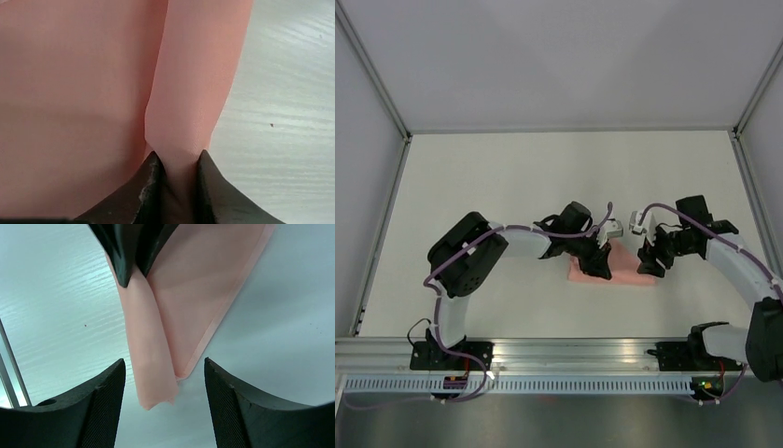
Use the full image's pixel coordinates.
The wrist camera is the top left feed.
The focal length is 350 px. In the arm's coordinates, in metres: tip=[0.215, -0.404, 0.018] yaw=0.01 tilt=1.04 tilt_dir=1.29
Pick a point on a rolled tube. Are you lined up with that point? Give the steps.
Rolled tube: at (213, 32)
Spot straight below the gripper: (176, 158)
Offset right in the image ≈ 0.007 m
Offset up in the image ≈ 0.050 m
Image right, in the arm's axes = (cos(yaw), sin(yaw)) = (cos(0.01), sin(0.01)) = (1.000, 0.010)
Image up, in the arm's axes = (-sin(yaw), cos(yaw)) = (-0.010, 1.000)
Move = offset right × image right + offset up × image up = 0.007 × (1.000, 0.010) + 0.050 × (-0.010, 1.000) = (0.007, 0.050) m
New position = tip + move = (0.215, -0.404) + (0.007, 0.050) = (0.222, -0.354) m
Distance to move = √(0.007² + 0.050²) = 0.050 m
Lined up (within 0.02 m)? 0.050 ≥ 0.02, so no
